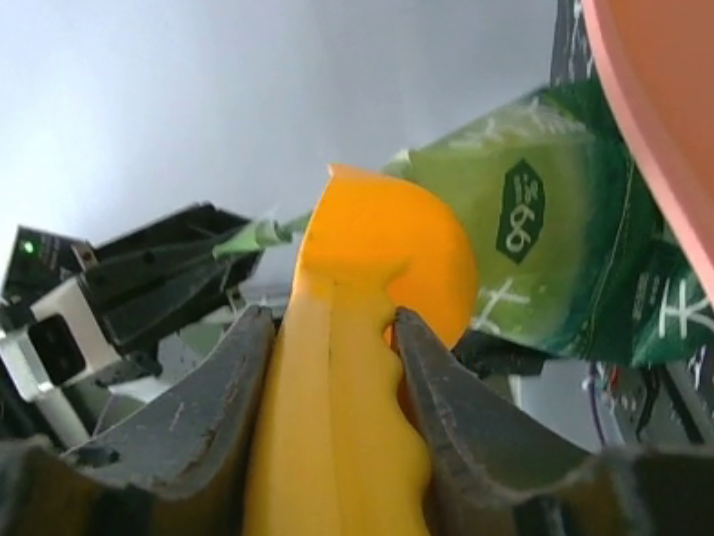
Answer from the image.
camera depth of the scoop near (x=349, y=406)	10.0 cm
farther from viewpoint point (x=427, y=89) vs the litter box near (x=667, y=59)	point (x=427, y=89)
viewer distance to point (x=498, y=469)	7.2 cm
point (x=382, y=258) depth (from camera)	16.0 cm
